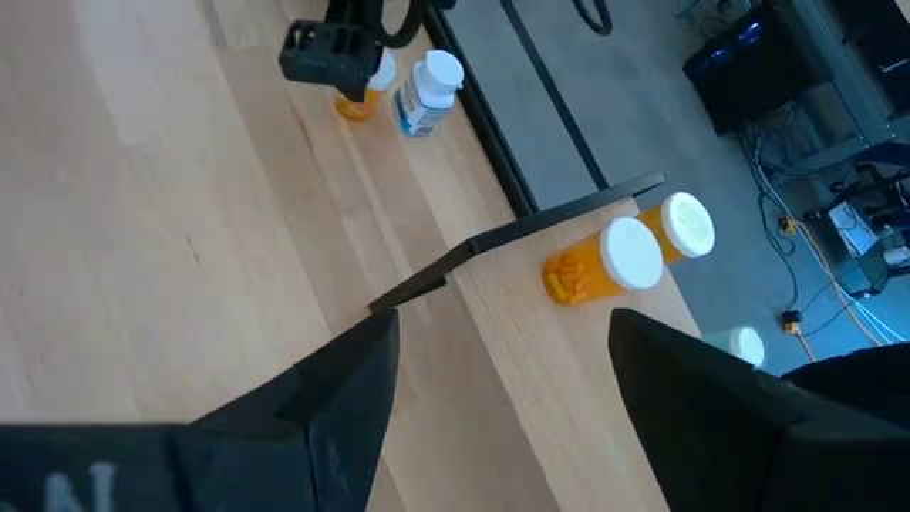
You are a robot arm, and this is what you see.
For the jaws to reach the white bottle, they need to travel 1.7 in to the left, 1.6 in up and 14.6 in forward.
